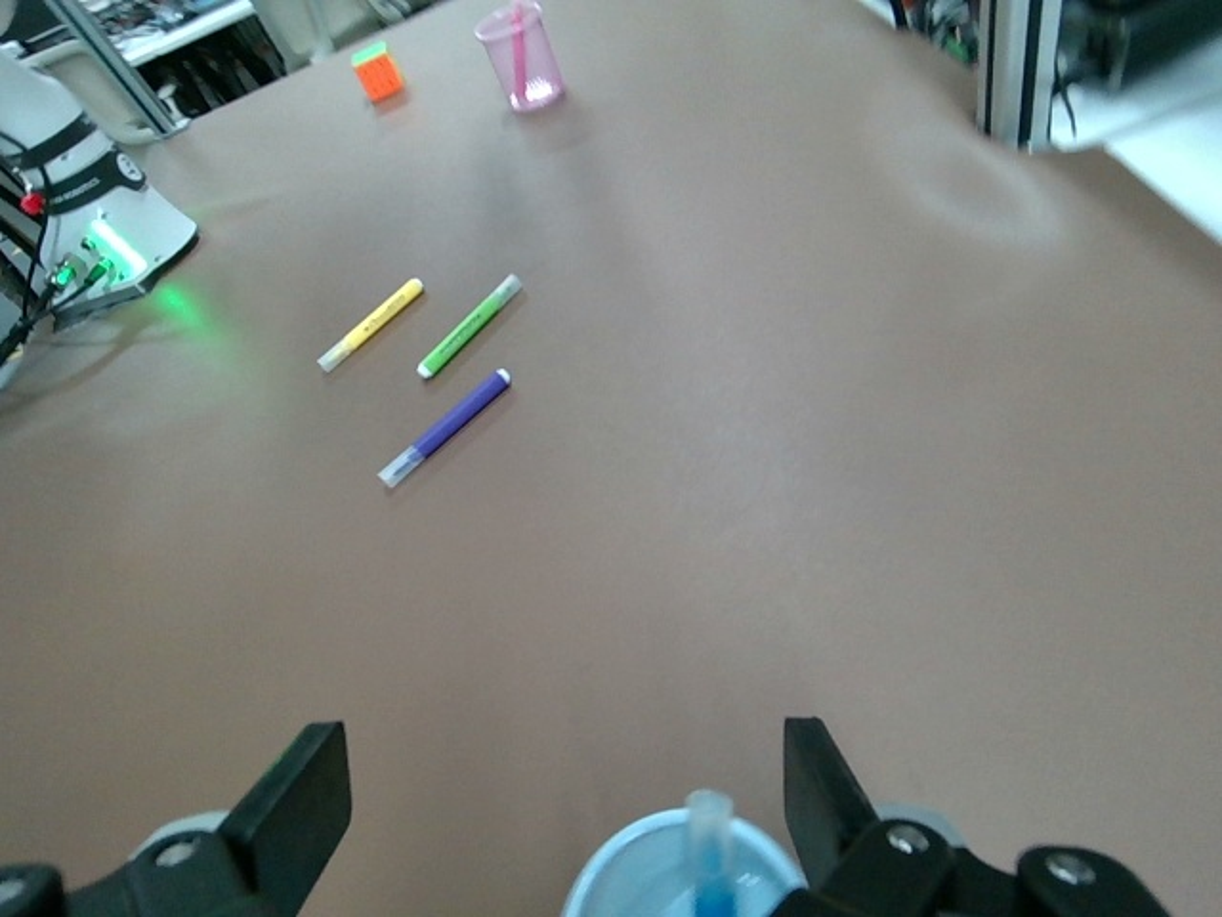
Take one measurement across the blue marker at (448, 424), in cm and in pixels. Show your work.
Physical size ≈ 13.3 cm
Edges: (384, 482), (508, 372)
Apparent size = √((508 - 384)² + (482 - 372)²) = 166 px
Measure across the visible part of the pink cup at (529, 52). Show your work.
Physical size ≈ 7.6 cm
Edges: (496, 70), (548, 43)
Apparent size = √((548 - 496)² + (70 - 43)²) = 59 px
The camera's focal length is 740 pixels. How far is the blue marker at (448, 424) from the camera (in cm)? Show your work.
Distance from the camera = focal length × physical size / apparent size = 740 × 13.3 / 166 = 59.3 cm
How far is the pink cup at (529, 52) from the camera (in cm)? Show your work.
Distance from the camera = focal length × physical size / apparent size = 740 × 7.6 / 59 = 95.3 cm
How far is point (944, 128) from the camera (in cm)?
64.8
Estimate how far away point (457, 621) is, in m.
0.47
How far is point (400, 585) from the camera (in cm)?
51.1
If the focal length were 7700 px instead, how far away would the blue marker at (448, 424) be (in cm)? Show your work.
Distance from the camera = focal length × physical size / apparent size = 7700 × 13.3 / 166 = 616.9 cm
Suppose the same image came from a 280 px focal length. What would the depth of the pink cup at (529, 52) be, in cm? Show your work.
Distance from the camera = focal length × physical size / apparent size = 280 × 7.6 / 59 = 36.1 cm
